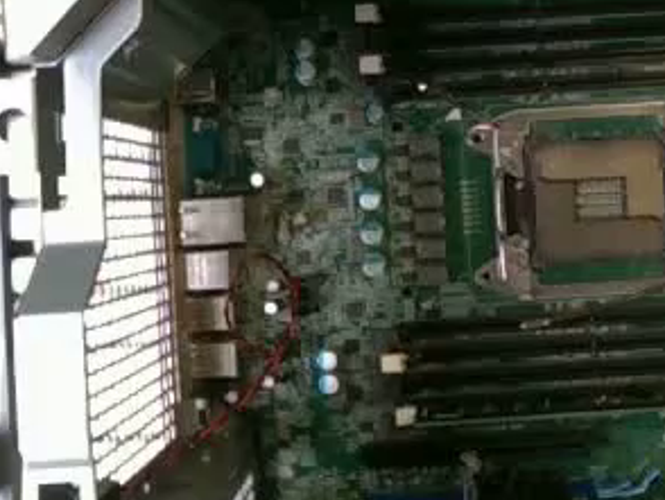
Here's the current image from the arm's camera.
Is it the case that the point at x=21, y=145 lies farther from the camera than the point at x=632, y=483?
Options: No | Yes
-> No
Is it the case that the point at x=381, y=406 lies farther from the camera than the point at x=80, y=424?
Options: No | Yes
-> Yes
The motherboard at x=625, y=360 is how far from the camera?
Options: 332.8 cm | 34.8 cm | 73.9 cm | 156.9 cm
-> 34.8 cm
Give the depth of the point at x=399, y=175 relative to the camera.
Options: 35.7 cm | 52.2 cm
-> 35.7 cm
